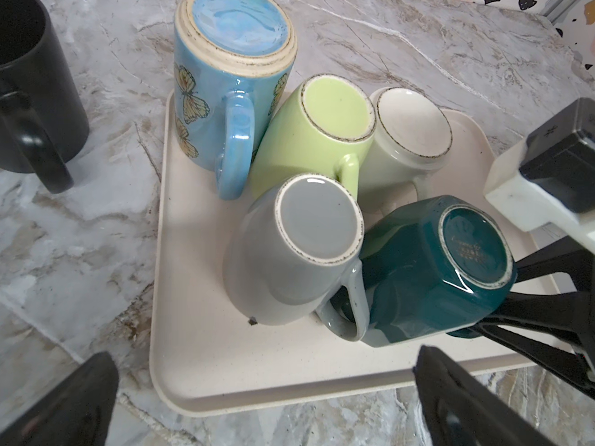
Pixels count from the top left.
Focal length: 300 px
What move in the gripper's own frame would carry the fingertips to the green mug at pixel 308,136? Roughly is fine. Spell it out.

twenty-six millimetres to the right, thirty-one millimetres up, one hundred twenty-five millimetres forward

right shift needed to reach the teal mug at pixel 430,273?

yep

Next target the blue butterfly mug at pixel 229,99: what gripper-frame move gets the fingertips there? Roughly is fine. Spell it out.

twenty-five millimetres to the left, fifty-one millimetres up, one hundred thirty-five millimetres forward

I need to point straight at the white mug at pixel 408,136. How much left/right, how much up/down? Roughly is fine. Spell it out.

one hundred eleven millimetres to the right, seventeen millimetres up

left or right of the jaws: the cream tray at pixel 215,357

left

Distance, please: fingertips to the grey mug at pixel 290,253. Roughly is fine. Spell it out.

sixty-one millimetres

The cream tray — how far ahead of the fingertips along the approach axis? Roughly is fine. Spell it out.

seventy-nine millimetres

